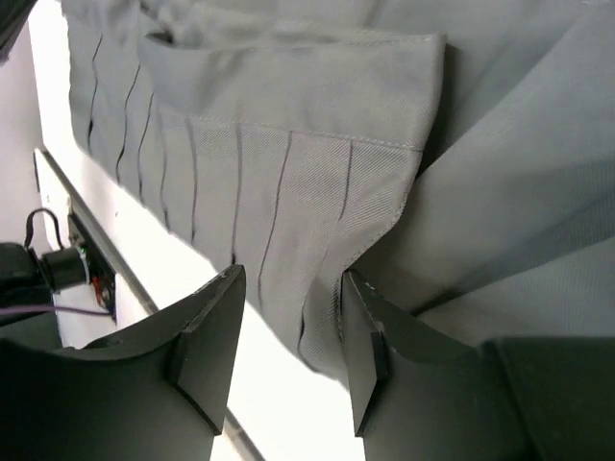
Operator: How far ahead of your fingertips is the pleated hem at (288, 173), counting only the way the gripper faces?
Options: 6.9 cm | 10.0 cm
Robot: 6.9 cm
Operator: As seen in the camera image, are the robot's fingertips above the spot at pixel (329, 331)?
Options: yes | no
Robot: yes
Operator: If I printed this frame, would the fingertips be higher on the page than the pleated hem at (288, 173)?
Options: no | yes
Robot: no
